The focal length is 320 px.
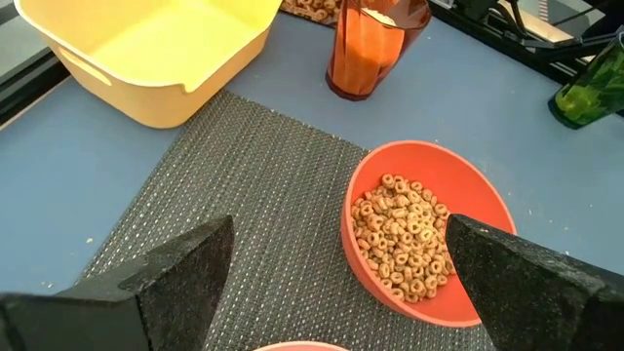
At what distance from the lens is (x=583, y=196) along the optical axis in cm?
40.5

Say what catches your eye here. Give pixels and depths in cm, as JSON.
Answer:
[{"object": "bowl", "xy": [419, 239], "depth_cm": 26.0}]

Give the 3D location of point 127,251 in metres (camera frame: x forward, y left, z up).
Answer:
(0.239, 0.143, -0.055)

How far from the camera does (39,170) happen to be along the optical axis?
25.1 centimetres

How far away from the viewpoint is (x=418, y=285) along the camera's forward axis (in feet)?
0.855

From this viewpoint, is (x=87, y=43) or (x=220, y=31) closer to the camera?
(x=87, y=43)

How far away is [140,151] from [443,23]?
1.607 feet

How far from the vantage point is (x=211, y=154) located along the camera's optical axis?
297 millimetres

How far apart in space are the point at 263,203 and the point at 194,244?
20.8cm

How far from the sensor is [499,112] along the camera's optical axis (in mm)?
443

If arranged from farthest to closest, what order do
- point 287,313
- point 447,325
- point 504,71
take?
1. point 504,71
2. point 287,313
3. point 447,325

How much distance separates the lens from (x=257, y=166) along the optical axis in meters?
0.305

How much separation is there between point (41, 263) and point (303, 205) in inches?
7.93

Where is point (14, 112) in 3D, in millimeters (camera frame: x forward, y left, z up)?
(266, 256, 57)

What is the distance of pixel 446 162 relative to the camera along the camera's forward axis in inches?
11.32

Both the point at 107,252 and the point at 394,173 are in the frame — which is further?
the point at 394,173

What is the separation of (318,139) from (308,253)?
0.123m

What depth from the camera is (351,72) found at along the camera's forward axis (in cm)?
34.1
